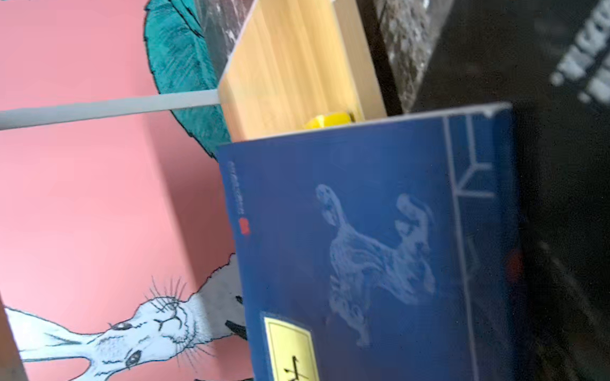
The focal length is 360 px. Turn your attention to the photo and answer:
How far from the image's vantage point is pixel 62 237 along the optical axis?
1.375ft

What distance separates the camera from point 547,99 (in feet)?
0.193

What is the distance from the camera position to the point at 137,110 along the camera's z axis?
0.996ft

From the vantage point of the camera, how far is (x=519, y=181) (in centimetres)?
6.8

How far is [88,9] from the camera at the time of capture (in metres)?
0.452

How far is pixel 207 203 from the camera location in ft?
1.527

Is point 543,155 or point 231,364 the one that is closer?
point 543,155

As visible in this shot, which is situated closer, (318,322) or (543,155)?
(543,155)

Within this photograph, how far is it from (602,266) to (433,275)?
3.7 cm

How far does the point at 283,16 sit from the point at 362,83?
0.062 meters

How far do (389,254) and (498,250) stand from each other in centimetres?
3.1

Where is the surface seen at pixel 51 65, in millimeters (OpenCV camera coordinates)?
(-257, -121, 436)

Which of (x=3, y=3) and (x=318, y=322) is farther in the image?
(x=3, y=3)

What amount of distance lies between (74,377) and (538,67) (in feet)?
1.576

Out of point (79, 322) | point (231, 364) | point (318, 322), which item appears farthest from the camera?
point (231, 364)

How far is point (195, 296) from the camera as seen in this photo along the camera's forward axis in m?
0.447

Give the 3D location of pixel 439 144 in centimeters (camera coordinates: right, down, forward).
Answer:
(3.0, -1.0, 7.6)

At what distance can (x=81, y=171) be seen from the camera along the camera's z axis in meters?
0.432

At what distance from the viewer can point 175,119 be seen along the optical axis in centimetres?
46.7

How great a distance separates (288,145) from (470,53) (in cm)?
6.9

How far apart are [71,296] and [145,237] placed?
0.083m

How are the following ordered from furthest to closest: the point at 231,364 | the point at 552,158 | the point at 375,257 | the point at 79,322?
1. the point at 231,364
2. the point at 79,322
3. the point at 375,257
4. the point at 552,158

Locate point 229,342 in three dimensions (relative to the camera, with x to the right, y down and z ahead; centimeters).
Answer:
(-8.6, 17.2, 45.1)
